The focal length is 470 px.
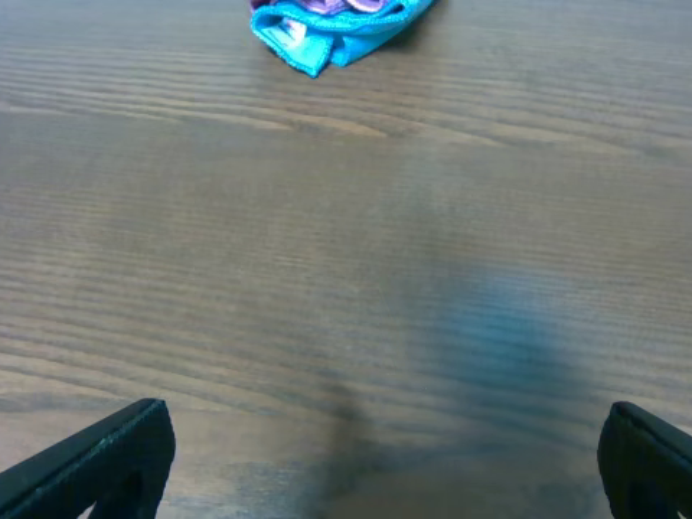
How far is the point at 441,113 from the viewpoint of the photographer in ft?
1.01

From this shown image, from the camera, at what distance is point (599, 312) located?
0.707 feet

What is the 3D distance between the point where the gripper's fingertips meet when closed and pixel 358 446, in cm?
10.5

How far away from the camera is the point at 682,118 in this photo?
11.38 inches

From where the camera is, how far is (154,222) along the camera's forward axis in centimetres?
26.8

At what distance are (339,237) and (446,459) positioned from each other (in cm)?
12.2

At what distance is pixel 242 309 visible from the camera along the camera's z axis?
232 millimetres

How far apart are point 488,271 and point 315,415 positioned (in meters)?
0.11

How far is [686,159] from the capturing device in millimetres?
269

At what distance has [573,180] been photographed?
264 millimetres

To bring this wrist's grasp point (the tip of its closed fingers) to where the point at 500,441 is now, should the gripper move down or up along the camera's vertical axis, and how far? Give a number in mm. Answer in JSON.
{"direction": "down", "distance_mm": 41}

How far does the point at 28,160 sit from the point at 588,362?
341mm

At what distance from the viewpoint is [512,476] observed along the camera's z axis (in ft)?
0.59

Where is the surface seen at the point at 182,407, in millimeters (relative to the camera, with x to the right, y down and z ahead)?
(-70, 64, 206)

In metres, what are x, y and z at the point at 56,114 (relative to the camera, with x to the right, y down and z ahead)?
(-0.195, -0.098, 0.330)

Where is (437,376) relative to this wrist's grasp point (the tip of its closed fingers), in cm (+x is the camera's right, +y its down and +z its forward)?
(3.4, 1.8, 11.0)

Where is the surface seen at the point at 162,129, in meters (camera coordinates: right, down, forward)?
(-0.119, -0.085, 0.315)

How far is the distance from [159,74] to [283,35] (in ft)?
0.31

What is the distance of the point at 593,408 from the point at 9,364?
0.26 m

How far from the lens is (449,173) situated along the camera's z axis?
10.79 inches

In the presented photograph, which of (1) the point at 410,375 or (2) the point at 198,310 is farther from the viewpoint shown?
(2) the point at 198,310

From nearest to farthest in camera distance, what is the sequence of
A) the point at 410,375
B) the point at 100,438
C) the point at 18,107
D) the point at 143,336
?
the point at 100,438 → the point at 410,375 → the point at 143,336 → the point at 18,107

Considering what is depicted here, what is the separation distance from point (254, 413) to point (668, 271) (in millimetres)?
213

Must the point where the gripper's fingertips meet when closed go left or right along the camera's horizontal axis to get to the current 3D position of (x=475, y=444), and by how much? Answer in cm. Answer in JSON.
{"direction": "right", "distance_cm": 4.6}

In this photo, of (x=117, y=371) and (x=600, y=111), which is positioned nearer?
(x=117, y=371)

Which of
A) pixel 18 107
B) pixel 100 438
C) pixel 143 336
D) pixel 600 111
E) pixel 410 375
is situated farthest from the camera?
pixel 18 107

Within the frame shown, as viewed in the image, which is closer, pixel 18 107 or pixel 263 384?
pixel 263 384
